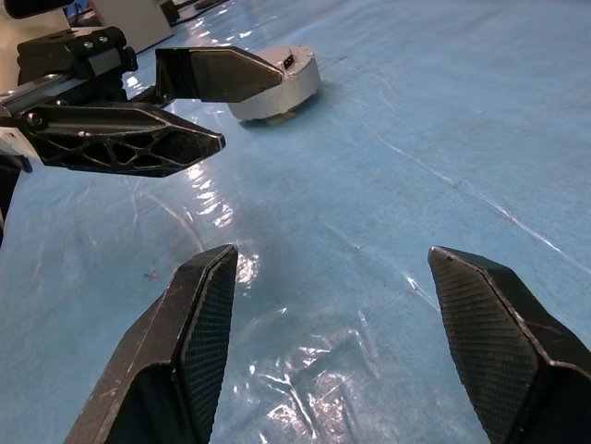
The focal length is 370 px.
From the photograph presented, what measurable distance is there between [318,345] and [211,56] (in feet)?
0.512

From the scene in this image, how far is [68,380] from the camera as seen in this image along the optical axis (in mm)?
196

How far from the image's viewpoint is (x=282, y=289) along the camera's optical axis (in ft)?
0.613

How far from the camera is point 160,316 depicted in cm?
6.8

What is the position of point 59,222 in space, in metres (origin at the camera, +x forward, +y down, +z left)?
(0.336, -0.004, 0.216)

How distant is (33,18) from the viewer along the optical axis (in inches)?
6.42

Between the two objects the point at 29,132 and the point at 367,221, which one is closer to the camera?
the point at 29,132

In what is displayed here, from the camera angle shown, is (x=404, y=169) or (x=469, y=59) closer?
(x=404, y=169)

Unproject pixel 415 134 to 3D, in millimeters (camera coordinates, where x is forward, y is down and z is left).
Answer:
(247, -62, -83)

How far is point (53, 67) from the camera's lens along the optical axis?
159mm

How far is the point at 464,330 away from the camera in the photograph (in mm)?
85

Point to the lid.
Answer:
(282, 87)

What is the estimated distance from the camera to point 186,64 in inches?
7.83

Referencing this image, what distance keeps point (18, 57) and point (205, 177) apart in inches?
5.95

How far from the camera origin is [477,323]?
0.257 ft

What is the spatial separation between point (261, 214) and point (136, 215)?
0.122 meters

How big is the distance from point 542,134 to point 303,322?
6.81 inches

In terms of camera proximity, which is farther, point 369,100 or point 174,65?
point 369,100
